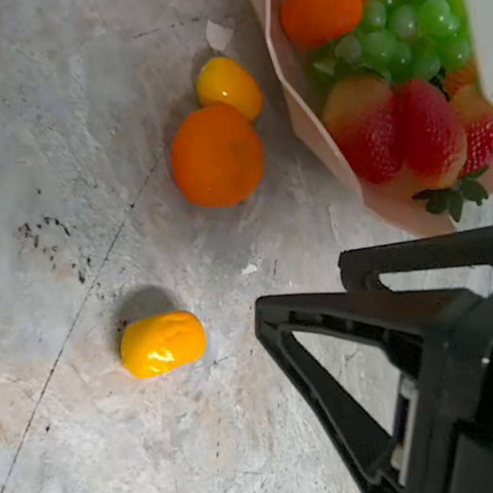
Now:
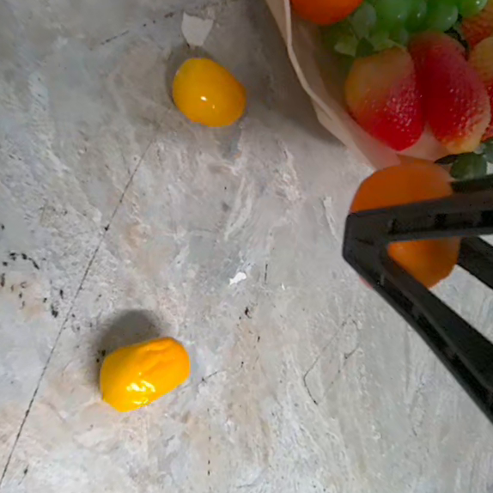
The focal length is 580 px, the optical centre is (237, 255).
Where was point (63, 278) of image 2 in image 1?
[91, 247]
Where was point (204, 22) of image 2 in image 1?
[226, 30]
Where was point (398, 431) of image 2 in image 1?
hidden
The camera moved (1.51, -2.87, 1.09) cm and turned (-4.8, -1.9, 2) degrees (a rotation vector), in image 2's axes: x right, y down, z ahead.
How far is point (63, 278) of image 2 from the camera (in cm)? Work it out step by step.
Same point in image 1: (91, 247)
Lens distortion: small
Corrected for the turn = (91, 247) rotated by (4.8, 1.9, -2) degrees = (110, 203)
Parallax in y = 203 - 278 = -75 px
Pixels from centre = 203 - 255 = -52 px
Depth = (focal length · move down - pixels from centre · move ahead) / parallax = (580 · (-2.87) - (-52) · 1.09) / (-75) = (-1664.6 - (-56.68)) / (-75) = -1607.92 / (-75) = 21.4 cm
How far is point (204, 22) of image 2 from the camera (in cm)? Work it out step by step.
Same point in image 1: (226, 30)
Lens distortion: small, but non-square pixels can throw off triangulation
Depth by eye ≈ 27.8 cm
